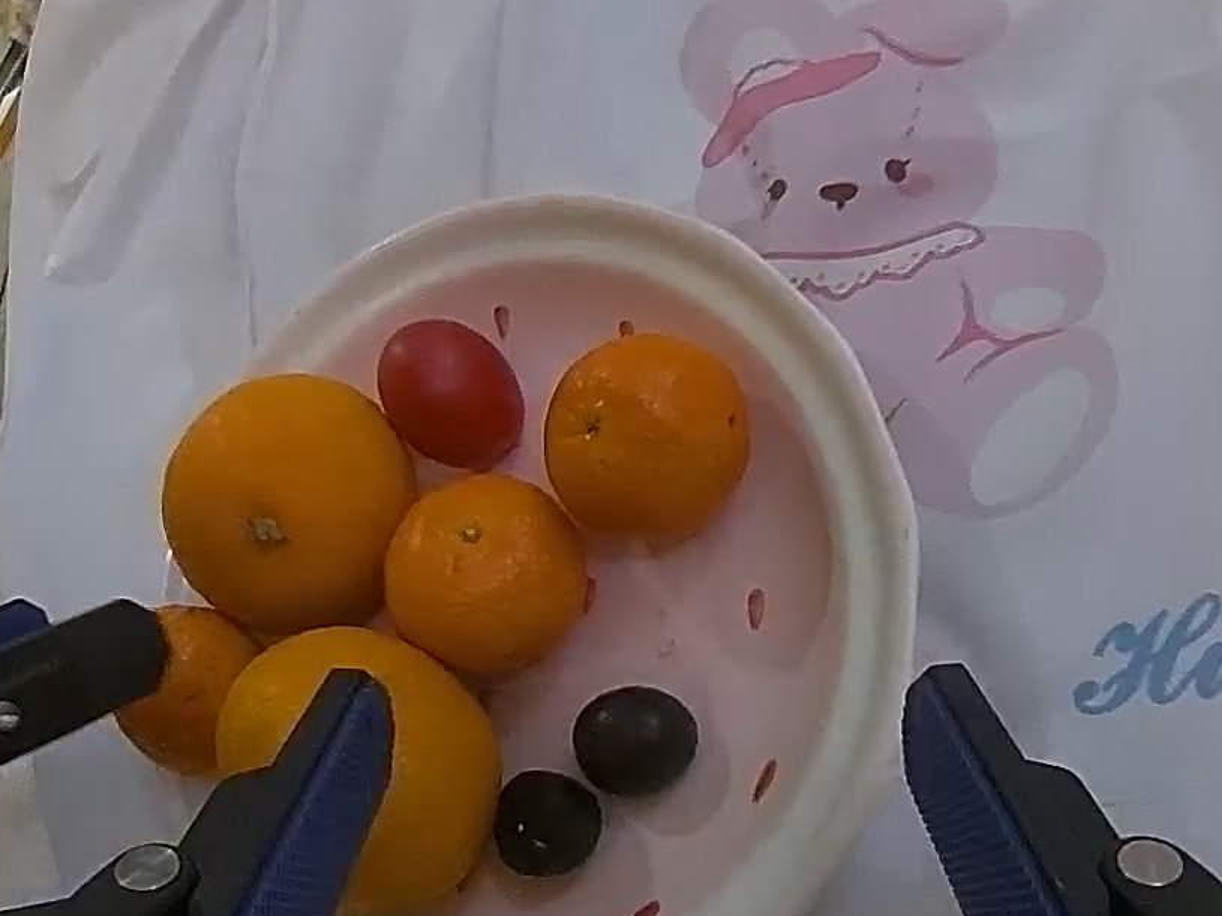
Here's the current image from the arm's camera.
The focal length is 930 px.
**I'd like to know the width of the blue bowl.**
Not found

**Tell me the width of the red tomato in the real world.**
41 mm

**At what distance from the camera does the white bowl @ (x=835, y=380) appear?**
179 mm

